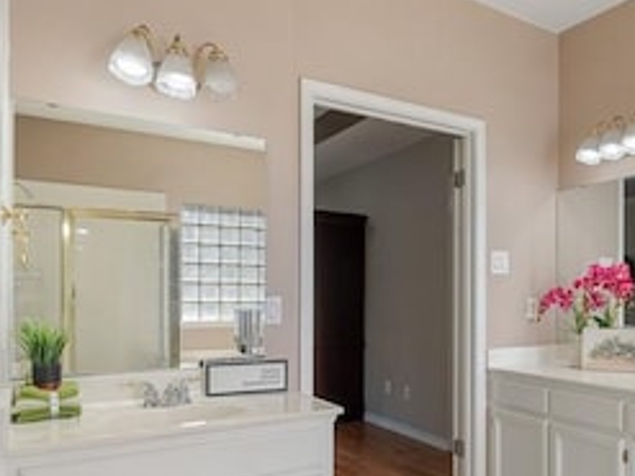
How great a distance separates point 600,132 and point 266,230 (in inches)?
74.1

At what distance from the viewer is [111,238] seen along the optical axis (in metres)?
2.43

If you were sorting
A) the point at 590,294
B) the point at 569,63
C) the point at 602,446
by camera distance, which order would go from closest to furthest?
the point at 602,446 < the point at 590,294 < the point at 569,63

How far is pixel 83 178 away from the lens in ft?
7.89

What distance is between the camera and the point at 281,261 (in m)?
2.62

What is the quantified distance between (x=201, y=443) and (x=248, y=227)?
3.27 ft

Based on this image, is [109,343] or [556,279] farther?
[556,279]

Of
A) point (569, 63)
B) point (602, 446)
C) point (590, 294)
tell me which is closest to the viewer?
point (602, 446)

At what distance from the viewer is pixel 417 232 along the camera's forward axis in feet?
16.1

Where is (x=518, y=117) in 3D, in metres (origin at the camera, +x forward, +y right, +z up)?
(3.29, 1.22, 0.70)

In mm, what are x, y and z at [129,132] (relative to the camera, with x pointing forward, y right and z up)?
(2468, -647, 372)

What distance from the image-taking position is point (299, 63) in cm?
281

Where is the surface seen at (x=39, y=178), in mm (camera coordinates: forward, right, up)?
(2347, -909, 179)

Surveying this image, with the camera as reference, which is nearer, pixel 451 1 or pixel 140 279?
pixel 140 279

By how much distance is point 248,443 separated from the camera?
1897 mm

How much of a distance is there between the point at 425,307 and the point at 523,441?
2.12 m

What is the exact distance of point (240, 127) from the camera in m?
2.60

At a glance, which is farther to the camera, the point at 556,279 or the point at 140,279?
the point at 556,279

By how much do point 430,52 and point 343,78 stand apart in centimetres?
56

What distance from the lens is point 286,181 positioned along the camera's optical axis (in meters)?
2.65

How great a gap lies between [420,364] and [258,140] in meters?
2.86

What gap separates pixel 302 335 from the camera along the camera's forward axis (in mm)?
2600

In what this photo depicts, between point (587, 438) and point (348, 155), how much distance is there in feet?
11.8
